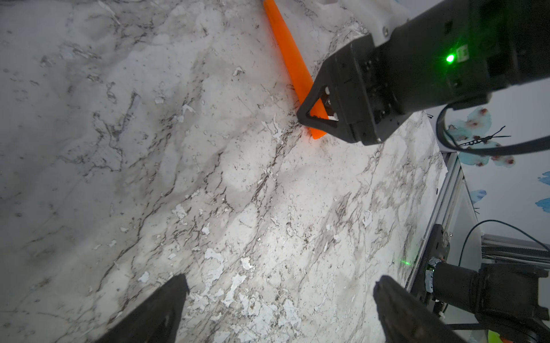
Operator: Would a 90 millimeters advance of the TCP along its approach vector fall short of the orange-handled sickle seen at [276, 20]? True or false?
Robot: true
Operator: Please give the horizontal and the vertical move that line up the jaws with the orange-handled sickle seen at [276, 20]. A rough figure will do.
Robot: left 1 millimeter, up 134 millimeters
